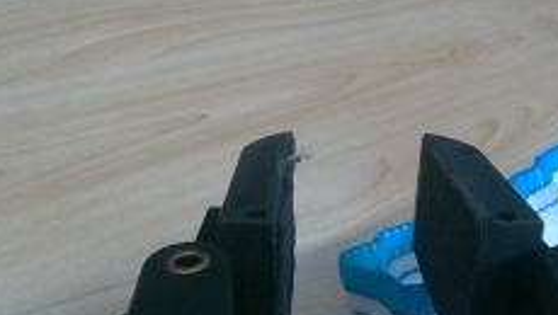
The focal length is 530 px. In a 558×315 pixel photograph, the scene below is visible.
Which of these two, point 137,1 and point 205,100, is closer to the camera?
point 205,100

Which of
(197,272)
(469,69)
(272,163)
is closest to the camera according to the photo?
(197,272)

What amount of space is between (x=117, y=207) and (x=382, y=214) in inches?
4.69

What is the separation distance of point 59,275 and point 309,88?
0.161 metres

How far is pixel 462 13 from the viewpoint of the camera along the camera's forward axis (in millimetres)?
391

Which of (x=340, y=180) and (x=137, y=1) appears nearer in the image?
(x=340, y=180)

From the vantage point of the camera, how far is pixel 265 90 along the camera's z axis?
28.6cm

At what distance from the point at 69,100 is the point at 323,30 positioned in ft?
0.527

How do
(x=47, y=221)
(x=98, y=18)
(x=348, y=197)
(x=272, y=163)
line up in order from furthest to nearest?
(x=98, y=18) > (x=348, y=197) > (x=47, y=221) > (x=272, y=163)

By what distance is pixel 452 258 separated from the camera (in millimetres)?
84

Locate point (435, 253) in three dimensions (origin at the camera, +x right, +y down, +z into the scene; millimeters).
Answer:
(28, 17, 92)

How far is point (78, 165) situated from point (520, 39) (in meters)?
0.322

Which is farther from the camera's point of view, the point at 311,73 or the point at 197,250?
the point at 311,73

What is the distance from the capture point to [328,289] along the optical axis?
217mm

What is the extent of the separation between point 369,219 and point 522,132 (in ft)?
0.442

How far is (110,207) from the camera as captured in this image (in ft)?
0.722

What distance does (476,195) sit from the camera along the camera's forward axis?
8.0 cm

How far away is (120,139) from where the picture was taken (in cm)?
24.3

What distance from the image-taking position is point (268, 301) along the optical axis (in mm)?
75

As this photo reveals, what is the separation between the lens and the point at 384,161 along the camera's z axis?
0.273 m

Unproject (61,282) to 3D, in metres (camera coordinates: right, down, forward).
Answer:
(-0.079, 0.046, 0.196)

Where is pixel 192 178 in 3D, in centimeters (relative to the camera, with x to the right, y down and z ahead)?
(-3.8, 0.9, 23.8)
